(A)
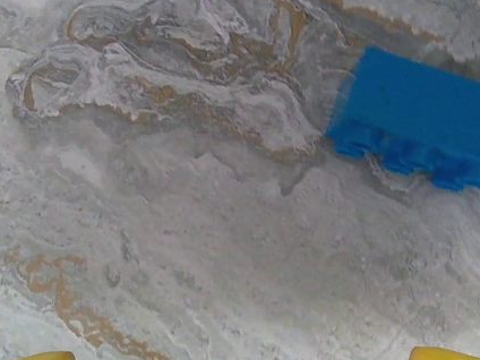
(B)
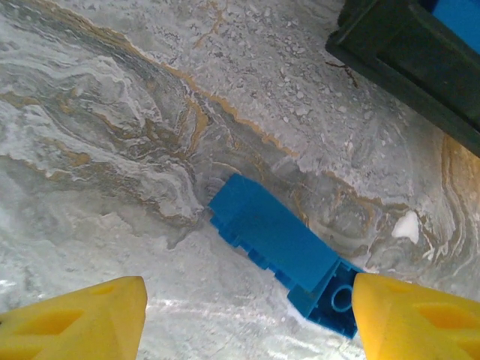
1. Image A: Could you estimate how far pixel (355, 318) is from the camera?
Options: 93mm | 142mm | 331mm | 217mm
142mm
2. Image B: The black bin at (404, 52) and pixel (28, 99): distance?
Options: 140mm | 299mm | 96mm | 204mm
140mm
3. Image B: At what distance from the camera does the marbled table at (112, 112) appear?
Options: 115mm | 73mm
115mm
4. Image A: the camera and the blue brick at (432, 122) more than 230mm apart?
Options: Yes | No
No
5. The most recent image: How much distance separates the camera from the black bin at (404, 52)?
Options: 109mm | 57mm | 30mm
109mm
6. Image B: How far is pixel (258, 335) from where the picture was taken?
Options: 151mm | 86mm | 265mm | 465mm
151mm
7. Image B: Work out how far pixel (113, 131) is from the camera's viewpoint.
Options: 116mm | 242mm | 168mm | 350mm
116mm
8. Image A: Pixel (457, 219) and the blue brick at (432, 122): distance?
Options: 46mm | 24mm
46mm
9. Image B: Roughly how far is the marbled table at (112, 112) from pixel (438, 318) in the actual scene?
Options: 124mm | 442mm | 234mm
124mm
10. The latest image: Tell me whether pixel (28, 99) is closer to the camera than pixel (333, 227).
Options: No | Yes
Yes
